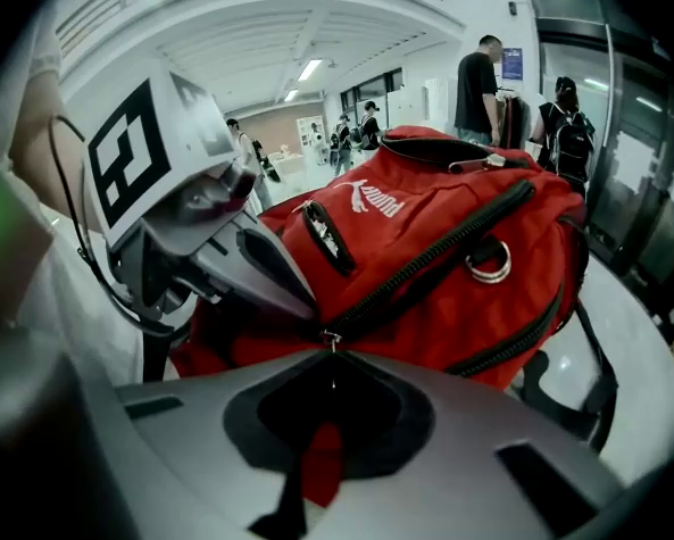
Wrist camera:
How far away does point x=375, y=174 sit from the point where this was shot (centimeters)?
About 21.1 cm.
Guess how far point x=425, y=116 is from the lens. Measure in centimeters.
About 192.8 cm.
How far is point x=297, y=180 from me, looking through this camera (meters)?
About 3.909 m.
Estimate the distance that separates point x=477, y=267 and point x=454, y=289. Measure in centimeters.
About 2.5 cm.
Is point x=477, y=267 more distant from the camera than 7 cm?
Yes.
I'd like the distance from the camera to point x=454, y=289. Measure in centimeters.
About 11.1 cm.
